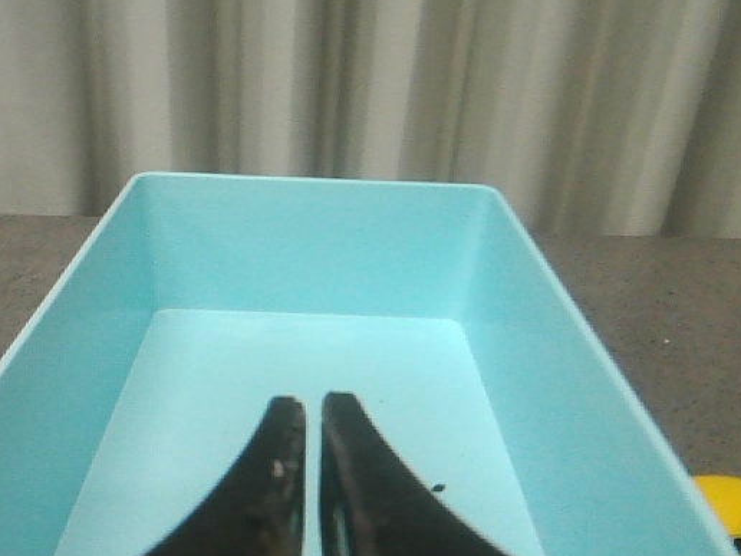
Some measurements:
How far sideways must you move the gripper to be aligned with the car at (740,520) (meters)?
0.188 meters to the right.

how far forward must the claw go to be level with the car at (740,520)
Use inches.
6.0 inches.

